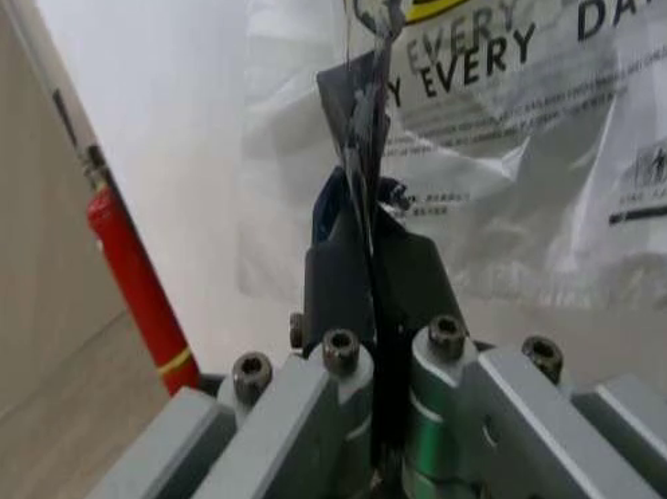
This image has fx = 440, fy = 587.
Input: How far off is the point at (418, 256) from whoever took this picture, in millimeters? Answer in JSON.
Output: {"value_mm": 121}
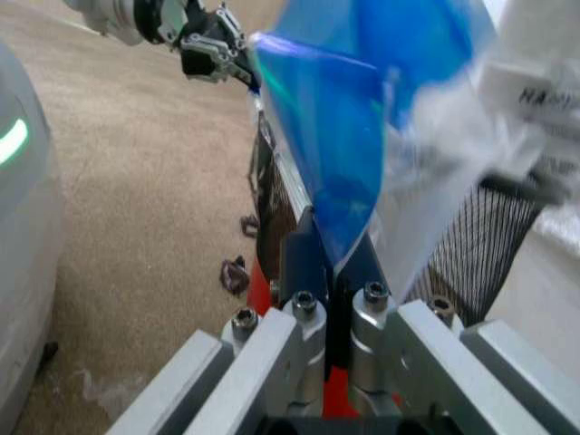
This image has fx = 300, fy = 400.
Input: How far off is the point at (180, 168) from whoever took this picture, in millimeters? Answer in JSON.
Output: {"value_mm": 746}
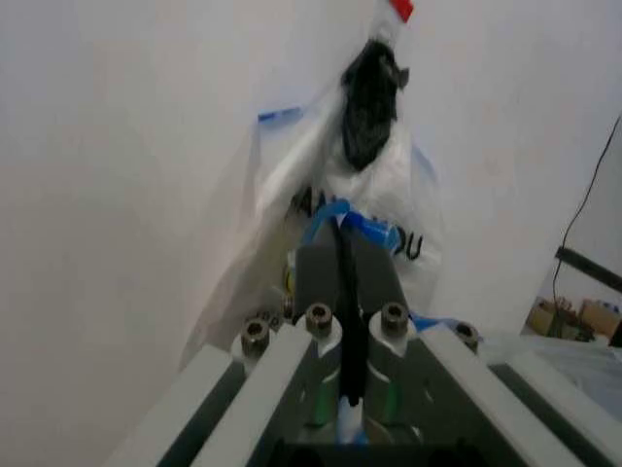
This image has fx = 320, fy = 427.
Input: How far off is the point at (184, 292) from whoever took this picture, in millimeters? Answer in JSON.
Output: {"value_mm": 432}
